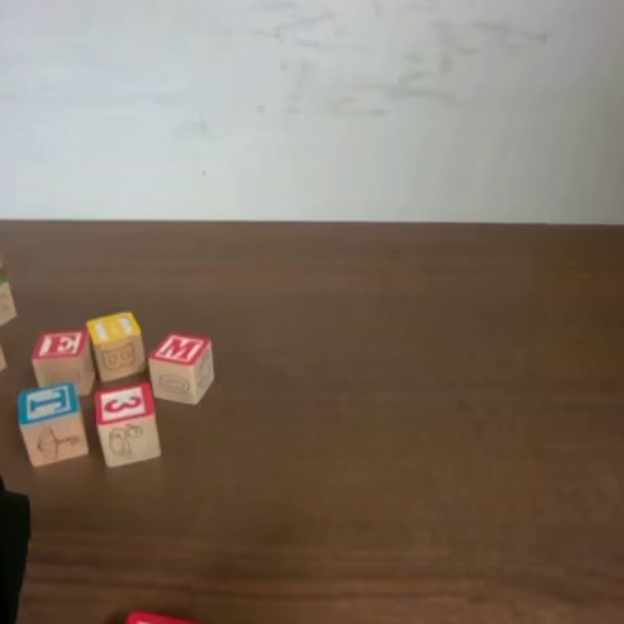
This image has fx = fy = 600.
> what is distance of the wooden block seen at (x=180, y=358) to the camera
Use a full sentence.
Looking through the camera, the wooden block seen at (x=180, y=358) is about 367 millimetres away.
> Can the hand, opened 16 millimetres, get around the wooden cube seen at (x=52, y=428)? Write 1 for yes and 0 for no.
0
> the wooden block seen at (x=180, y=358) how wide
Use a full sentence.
From the image, the width of the wooden block seen at (x=180, y=358) is estimated at 40 millimetres.
